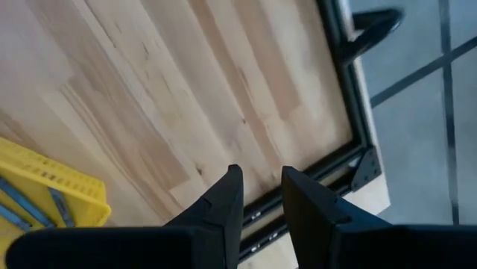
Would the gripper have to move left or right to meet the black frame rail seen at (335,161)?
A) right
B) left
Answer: A)
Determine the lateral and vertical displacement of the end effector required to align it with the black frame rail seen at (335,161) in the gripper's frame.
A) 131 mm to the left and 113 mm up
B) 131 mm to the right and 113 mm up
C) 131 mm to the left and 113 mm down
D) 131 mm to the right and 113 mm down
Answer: D)
